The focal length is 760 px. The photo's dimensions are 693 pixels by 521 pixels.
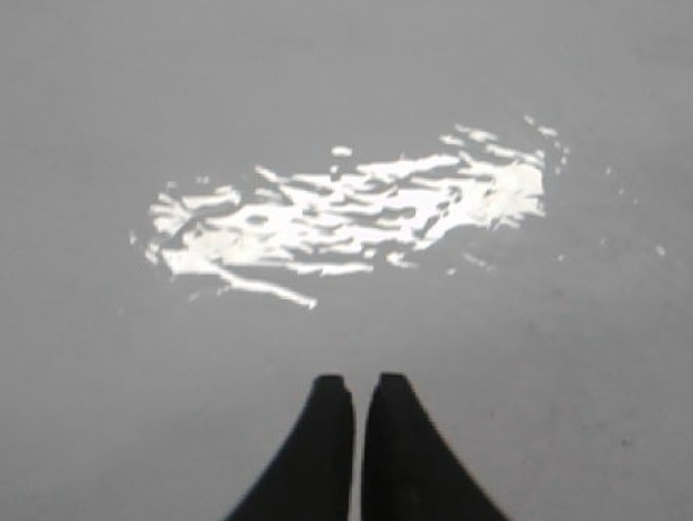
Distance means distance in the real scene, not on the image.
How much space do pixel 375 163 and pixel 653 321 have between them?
9.7 centimetres

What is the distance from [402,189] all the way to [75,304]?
10.0cm

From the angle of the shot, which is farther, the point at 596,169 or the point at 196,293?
the point at 596,169

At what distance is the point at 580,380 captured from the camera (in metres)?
0.221

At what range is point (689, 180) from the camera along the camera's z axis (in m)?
0.253

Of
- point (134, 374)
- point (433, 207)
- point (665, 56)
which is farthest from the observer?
point (665, 56)

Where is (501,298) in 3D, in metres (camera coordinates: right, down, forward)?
(0.046, 0.011, 0.228)

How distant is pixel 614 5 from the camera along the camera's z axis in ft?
0.911

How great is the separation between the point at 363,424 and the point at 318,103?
0.359 ft

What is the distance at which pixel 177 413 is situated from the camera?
0.201m

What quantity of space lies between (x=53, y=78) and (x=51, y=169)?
0.112 ft

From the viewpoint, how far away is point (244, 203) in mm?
228

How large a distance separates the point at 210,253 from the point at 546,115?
0.402 feet

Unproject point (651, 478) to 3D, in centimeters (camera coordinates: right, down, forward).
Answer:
(8.3, 5.9, 21.2)

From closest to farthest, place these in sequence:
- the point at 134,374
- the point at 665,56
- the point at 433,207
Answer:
the point at 134,374 → the point at 433,207 → the point at 665,56

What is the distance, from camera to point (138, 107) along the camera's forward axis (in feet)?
0.787

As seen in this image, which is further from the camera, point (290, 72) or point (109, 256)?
point (290, 72)

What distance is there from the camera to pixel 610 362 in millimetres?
225

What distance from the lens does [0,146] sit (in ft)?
0.751

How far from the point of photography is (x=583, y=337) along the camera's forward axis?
22.7 centimetres

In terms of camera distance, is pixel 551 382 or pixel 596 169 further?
pixel 596 169

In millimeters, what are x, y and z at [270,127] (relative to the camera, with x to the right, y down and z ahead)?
(-24, -42, 242)

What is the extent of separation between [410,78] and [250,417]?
12.4 centimetres
